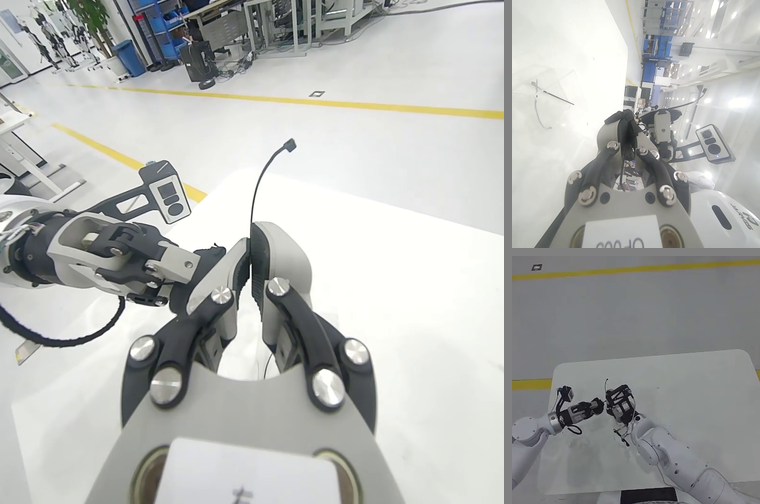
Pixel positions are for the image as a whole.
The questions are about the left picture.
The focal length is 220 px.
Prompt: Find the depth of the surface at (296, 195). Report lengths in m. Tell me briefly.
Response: I'd say 0.443 m.

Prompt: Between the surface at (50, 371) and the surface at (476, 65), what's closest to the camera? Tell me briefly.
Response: the surface at (50, 371)

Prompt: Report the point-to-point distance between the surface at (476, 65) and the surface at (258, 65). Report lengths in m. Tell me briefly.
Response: ~2.551 m

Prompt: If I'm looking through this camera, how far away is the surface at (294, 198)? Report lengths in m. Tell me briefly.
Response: Maybe 0.440 m.

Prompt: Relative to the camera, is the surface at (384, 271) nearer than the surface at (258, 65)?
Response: yes

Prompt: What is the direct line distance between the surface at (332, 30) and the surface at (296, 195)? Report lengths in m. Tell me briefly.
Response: That's roughly 4.096 m.

